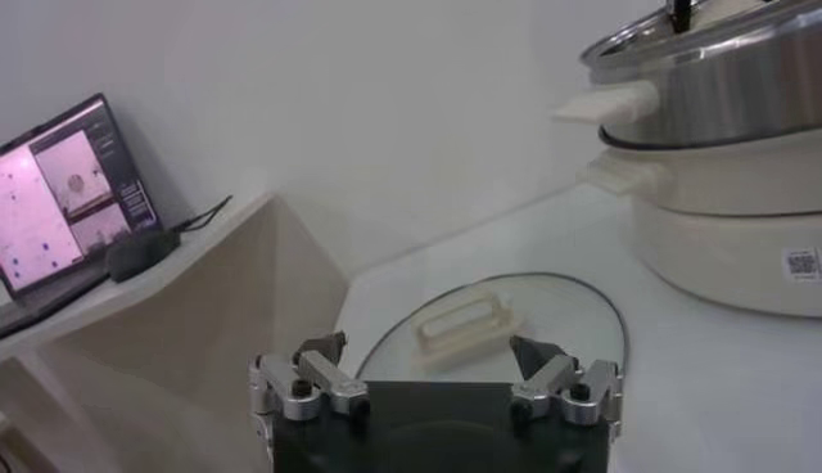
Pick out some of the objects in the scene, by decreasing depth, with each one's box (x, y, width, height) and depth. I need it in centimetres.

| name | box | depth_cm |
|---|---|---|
| laptop | [0, 94, 162, 244] | 72.3 |
| glass pot lid | [357, 272, 271, 111] | 41.1 |
| white electric steamer pot | [556, 0, 266, 316] | 26.5 |

